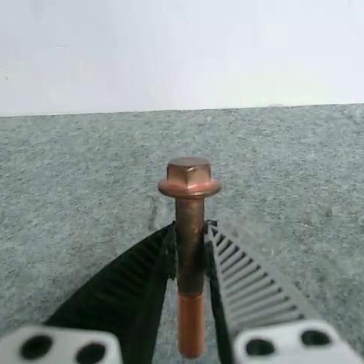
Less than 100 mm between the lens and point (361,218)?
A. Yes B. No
B. No

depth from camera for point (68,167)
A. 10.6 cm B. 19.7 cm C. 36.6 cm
C. 36.6 cm

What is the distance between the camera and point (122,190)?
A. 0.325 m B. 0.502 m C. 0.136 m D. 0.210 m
A. 0.325 m

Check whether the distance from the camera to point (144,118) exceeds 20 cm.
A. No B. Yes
B. Yes

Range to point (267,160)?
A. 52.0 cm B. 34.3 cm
B. 34.3 cm

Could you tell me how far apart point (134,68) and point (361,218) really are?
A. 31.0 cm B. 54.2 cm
A. 31.0 cm

